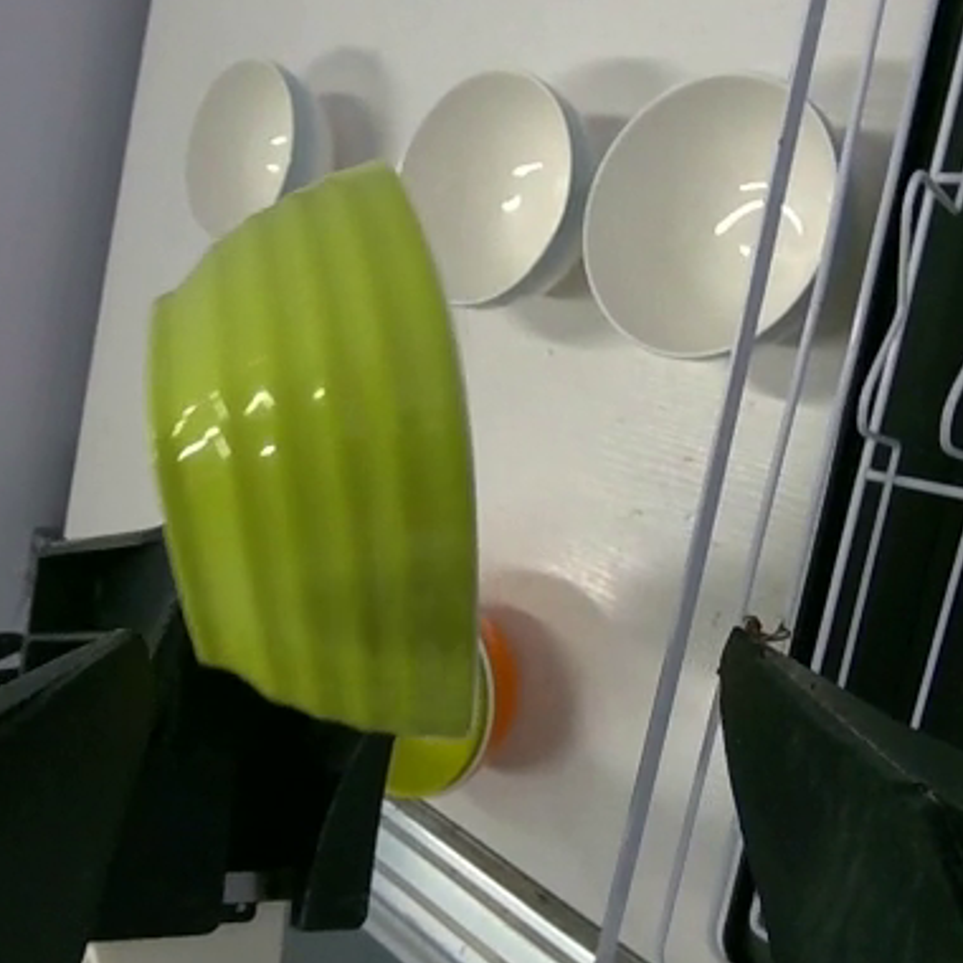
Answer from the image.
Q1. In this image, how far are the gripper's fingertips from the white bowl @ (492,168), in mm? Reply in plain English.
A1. 439 mm in a straight line.

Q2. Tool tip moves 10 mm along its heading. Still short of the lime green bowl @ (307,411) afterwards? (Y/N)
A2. Y.

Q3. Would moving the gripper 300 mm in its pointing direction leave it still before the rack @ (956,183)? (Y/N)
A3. N.

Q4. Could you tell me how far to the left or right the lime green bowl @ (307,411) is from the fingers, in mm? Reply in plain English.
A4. From here, 19 mm to the left.

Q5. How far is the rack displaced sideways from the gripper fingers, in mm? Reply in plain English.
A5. Approximately 179 mm to the right.

